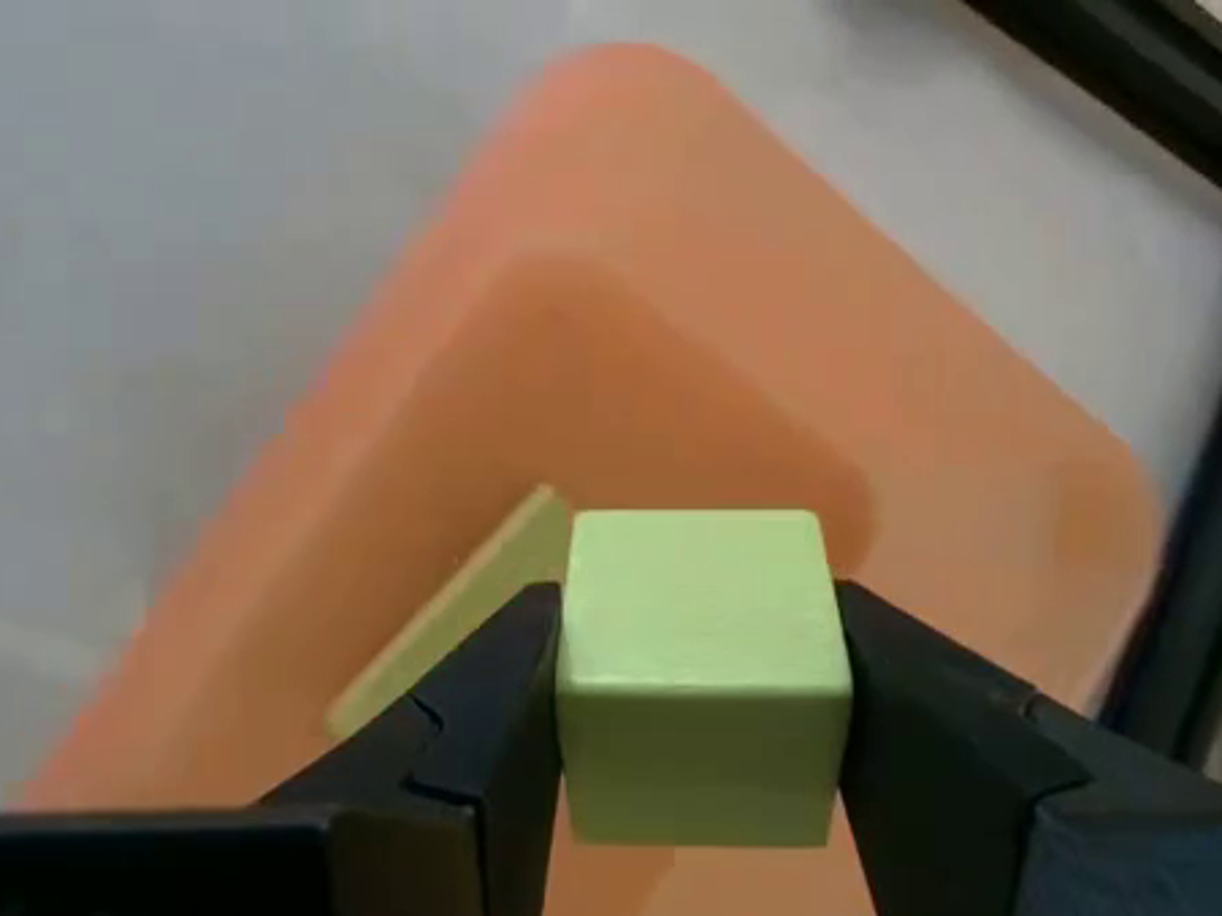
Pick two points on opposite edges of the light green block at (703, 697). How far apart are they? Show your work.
Real size ≈ 3.6 cm
Edge pixels: (703, 513), (703, 844)
Size in pixels = 844 - 513 = 331 px
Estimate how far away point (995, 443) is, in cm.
22.2
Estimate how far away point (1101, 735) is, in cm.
6.9
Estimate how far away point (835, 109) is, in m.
0.209
